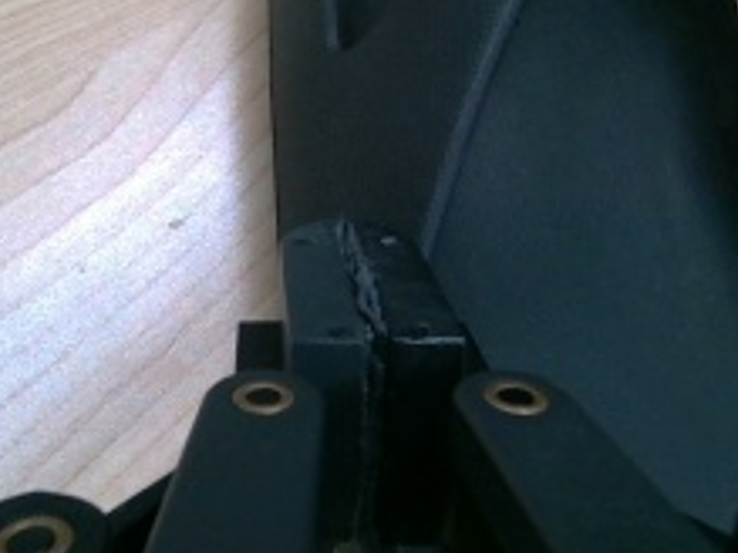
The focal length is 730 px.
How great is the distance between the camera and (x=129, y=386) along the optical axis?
0.402 ft

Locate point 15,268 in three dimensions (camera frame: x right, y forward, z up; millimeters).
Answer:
(-62, 121, 2)

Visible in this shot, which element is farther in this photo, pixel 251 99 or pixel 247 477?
pixel 251 99

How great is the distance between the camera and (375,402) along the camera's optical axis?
0.267 feet

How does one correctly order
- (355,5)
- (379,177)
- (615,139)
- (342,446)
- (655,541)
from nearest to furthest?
(655,541) < (342,446) < (379,177) < (355,5) < (615,139)

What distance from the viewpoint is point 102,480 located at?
116mm

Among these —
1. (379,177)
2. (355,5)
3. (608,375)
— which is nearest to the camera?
(379,177)

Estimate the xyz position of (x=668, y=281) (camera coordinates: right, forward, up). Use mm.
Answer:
(65, 172, -1)

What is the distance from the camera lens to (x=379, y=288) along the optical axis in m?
0.089

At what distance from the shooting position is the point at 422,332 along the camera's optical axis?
81 millimetres

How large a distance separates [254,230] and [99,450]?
50mm

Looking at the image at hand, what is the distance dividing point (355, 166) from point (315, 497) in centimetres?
6.9

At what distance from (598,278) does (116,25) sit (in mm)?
116

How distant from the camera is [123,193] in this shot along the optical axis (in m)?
0.134

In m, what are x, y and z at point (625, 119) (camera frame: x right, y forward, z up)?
(0.059, 0.181, 0.037)

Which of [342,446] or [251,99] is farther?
[251,99]

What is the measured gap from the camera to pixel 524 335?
0.498ft

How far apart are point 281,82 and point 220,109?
0.014m

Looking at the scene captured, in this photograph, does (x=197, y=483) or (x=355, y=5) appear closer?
(x=197, y=483)

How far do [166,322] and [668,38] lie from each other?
5.51 inches

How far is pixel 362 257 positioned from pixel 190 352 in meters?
0.047

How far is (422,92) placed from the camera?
0.110m

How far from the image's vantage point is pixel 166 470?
12.0 cm
